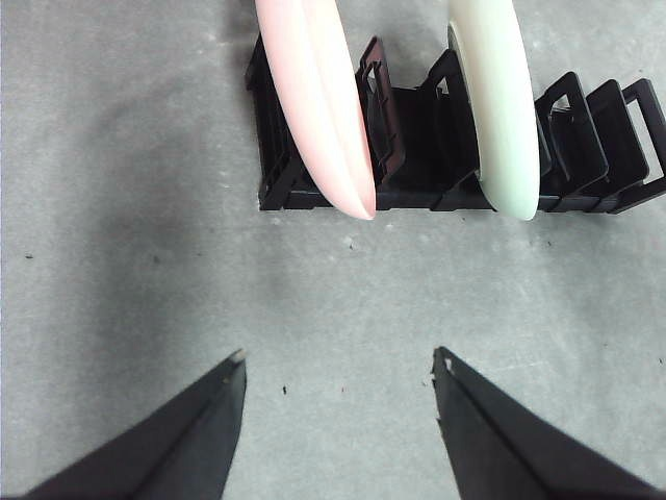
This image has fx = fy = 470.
pixel (611, 75) range from camera:
60 cm.
pixel (490, 60) range from camera:
28 cm.
pixel (552, 144) range from camera:
48 cm.
pixel (584, 220) range from camera:
50 cm.
pixel (436, 144) range from camera:
42 cm.
pixel (229, 360) range from camera:
12 cm.
pixel (231, 92) depth:
38 cm.
3D distance between pixel (436, 144) and pixel (229, 360):
34 cm.
